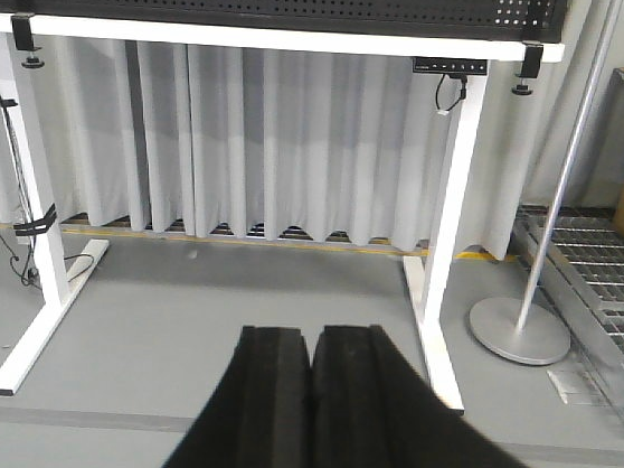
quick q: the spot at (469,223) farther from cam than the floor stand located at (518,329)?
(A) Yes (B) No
A
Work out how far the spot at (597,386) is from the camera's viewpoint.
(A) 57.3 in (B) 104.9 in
A
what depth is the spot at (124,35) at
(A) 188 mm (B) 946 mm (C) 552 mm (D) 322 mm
B
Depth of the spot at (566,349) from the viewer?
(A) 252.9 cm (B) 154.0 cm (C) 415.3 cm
B
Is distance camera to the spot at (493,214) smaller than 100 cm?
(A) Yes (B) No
B
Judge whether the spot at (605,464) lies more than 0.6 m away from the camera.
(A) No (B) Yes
B
